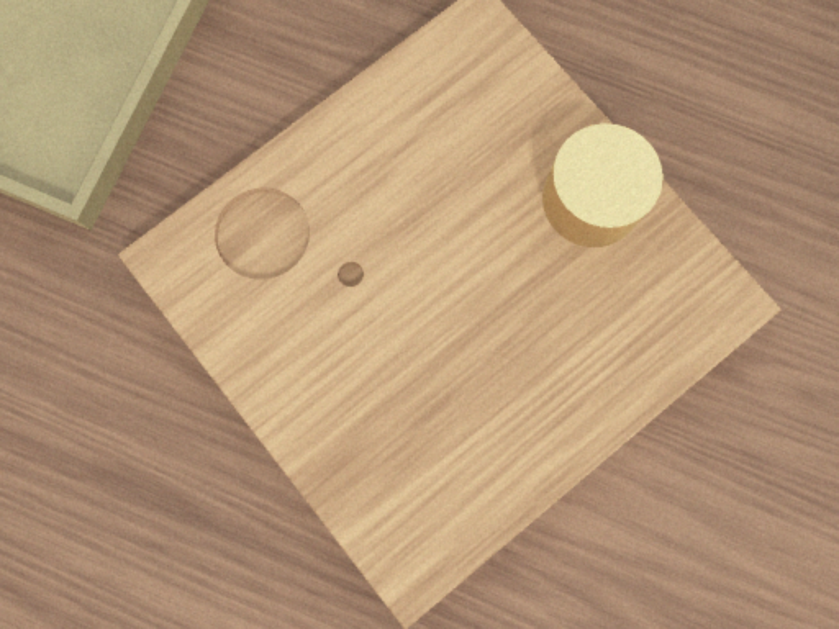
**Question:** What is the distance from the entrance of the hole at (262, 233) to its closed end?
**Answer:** 4 mm.

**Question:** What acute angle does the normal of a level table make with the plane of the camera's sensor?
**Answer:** 80 deg.

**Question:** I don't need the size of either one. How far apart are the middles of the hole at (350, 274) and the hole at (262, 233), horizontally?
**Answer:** 34 mm.

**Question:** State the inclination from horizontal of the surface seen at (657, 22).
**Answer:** 0 deg.

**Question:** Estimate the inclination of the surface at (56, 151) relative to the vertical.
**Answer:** 90 deg.

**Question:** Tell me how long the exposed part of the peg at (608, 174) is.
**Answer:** 24 mm.

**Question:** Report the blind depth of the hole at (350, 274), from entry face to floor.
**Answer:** 5 mm.

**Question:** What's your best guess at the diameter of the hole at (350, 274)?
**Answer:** 9 mm.

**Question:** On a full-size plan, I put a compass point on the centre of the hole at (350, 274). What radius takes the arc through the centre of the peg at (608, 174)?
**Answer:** 88 mm.

